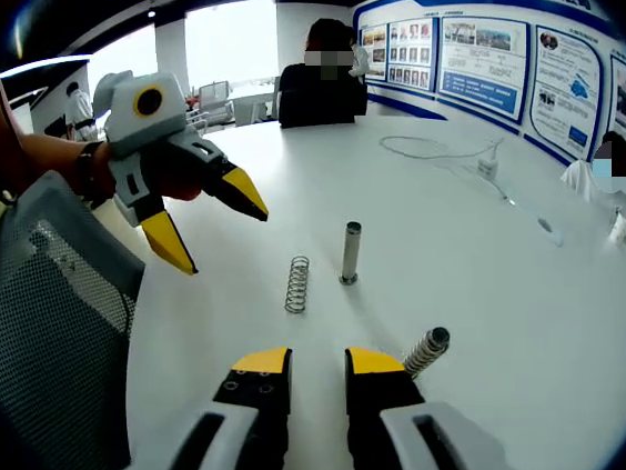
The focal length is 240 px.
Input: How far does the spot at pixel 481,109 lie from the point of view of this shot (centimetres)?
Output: Maybe 165.1cm.
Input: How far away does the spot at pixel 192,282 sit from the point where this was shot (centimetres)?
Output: 20.0cm or so.
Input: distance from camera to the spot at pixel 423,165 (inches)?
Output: Its depth is about 16.0in.
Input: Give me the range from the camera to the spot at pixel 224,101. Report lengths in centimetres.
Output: It's about 276.3cm away.
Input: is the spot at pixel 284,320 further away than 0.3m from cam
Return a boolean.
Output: False
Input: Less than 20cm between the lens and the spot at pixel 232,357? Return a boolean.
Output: True
